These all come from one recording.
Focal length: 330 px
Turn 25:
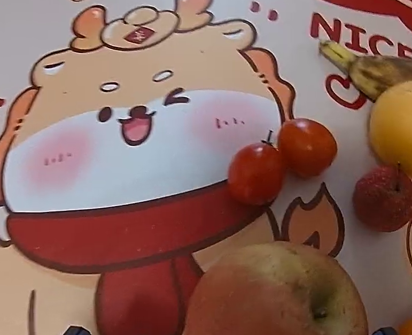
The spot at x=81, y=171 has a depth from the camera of 17 cm.
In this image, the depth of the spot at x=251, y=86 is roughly 19 cm.
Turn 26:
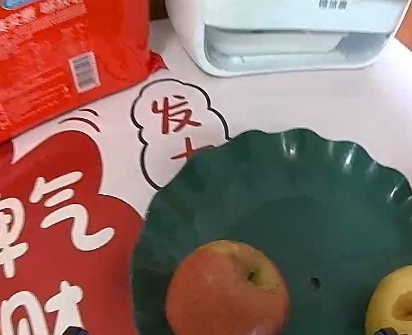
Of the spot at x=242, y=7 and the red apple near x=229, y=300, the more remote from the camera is the spot at x=242, y=7.
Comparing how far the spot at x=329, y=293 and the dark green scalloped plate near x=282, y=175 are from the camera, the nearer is the spot at x=329, y=293.
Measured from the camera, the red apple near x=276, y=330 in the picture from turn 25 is 9 cm away.
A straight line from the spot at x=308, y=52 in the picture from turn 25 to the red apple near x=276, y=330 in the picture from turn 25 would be 18 cm long.
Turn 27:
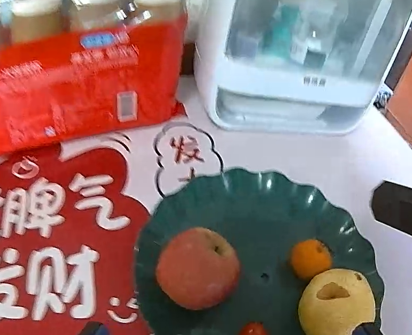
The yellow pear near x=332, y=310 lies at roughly 23 cm from the camera.
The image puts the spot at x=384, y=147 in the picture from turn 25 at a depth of 15 cm.
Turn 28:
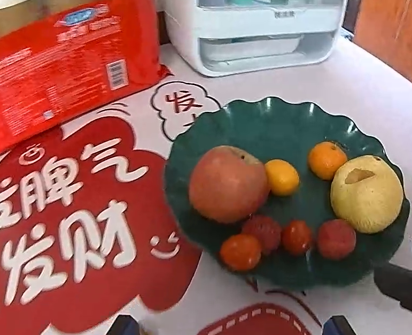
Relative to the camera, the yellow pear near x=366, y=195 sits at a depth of 25 cm.
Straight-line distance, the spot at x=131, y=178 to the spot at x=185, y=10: 23 cm.
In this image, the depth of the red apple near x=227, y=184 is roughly 26 cm.
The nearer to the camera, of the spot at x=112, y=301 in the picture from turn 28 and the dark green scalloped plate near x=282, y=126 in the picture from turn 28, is the spot at x=112, y=301 in the picture from turn 28.
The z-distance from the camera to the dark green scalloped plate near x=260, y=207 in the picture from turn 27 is 35 cm.
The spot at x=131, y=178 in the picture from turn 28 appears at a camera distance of 34 cm.
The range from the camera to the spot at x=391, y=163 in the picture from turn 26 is 29 cm.
